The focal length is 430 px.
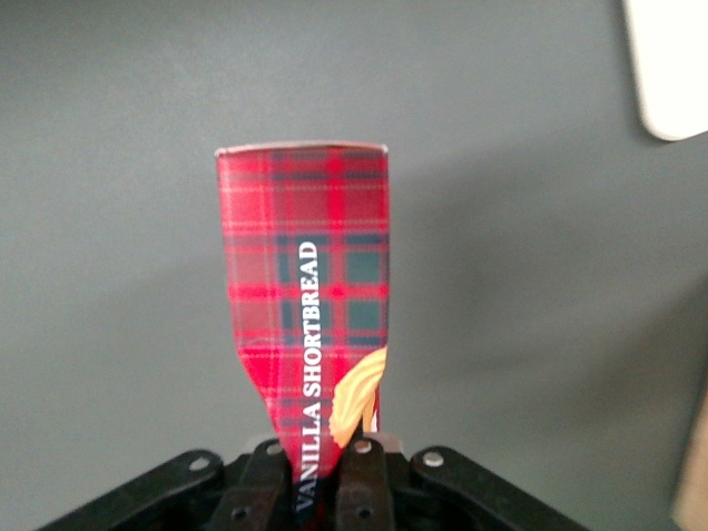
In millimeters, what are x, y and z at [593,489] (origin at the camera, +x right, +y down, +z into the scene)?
(299, 279, 530)

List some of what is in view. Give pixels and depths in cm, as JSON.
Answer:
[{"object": "red cookie box", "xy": [307, 298], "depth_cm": 10.3}, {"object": "tray", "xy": [671, 76], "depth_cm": 39.2}]

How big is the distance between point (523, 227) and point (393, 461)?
0.37 meters

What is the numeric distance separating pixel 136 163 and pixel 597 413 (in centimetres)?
56.6

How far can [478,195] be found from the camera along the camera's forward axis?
1.387ft

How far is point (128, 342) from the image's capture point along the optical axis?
462mm

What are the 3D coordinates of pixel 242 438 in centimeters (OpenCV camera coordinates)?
(-13.0, 20.1, 50.0)

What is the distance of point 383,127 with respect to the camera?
403 millimetres

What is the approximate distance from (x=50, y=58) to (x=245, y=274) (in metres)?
0.41

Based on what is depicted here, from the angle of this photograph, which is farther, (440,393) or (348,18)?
(440,393)

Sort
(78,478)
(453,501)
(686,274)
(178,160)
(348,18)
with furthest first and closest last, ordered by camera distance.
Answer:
(78,478)
(686,274)
(178,160)
(348,18)
(453,501)

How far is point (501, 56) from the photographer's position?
388mm

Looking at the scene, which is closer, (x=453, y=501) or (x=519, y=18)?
(x=453, y=501)

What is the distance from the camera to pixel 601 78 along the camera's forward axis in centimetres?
39.4

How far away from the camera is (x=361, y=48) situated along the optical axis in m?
0.38

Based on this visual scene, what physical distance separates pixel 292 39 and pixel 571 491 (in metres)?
0.60

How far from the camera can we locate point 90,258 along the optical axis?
43.5cm

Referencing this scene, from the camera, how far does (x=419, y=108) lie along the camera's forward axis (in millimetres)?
399
